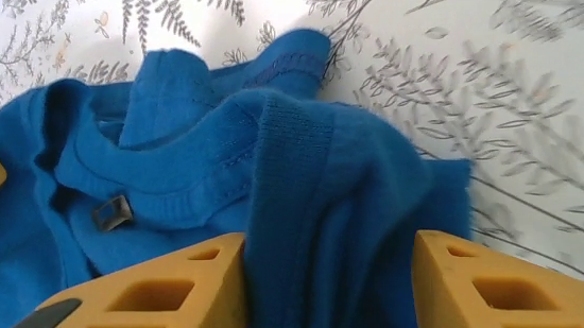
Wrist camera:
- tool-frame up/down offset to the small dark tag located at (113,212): down 3.3cm
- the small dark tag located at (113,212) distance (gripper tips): 10.1cm
